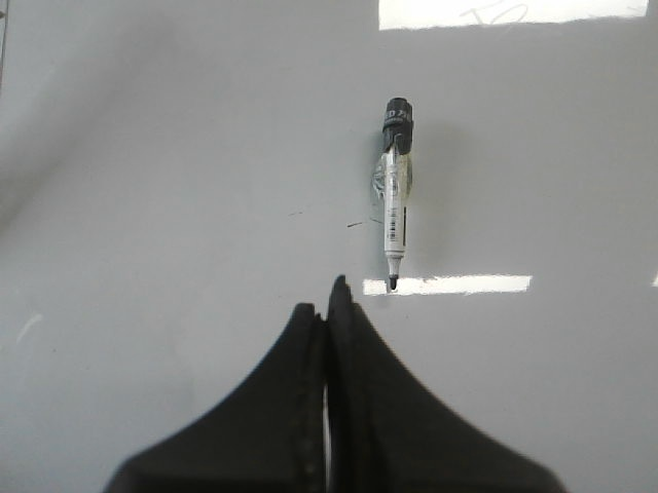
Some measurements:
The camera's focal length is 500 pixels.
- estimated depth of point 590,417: 0.348 m
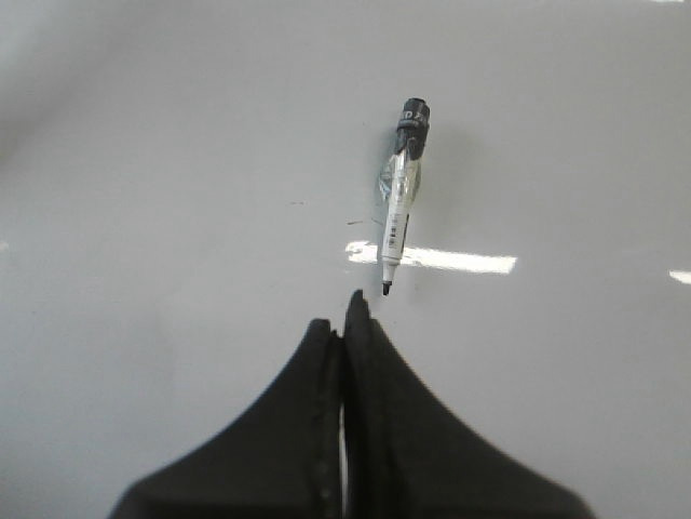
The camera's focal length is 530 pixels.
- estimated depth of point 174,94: 0.389 m
